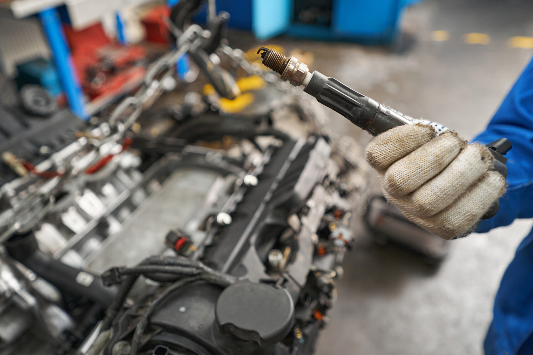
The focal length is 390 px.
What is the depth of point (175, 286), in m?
0.521
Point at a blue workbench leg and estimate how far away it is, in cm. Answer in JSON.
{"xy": [63, 61], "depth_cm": 149.5}
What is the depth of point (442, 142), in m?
0.429
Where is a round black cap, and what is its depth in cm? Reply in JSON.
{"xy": [255, 312], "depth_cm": 44.8}
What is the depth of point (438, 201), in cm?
43.4
